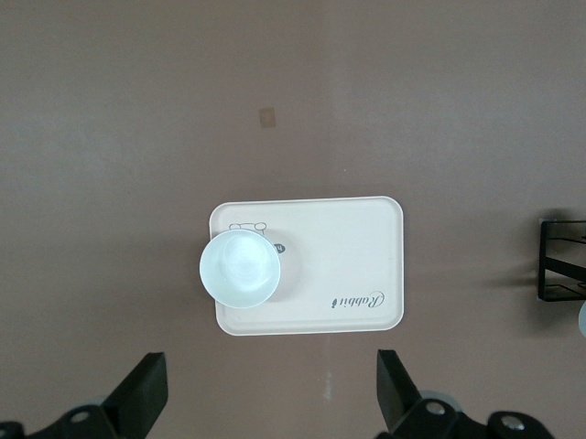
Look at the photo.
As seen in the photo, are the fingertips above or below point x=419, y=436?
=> In the photo, the fingertips are above point x=419, y=436.
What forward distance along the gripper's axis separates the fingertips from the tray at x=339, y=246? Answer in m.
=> Approximately 0.408 meters.
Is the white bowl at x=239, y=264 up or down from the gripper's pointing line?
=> Go down.
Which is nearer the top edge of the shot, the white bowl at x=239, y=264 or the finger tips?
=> The white bowl at x=239, y=264 is nearer the top of the shot than the finger tips.
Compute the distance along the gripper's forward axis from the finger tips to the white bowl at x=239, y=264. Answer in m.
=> 0.395 meters forward.
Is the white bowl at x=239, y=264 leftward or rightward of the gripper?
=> I'd say left.
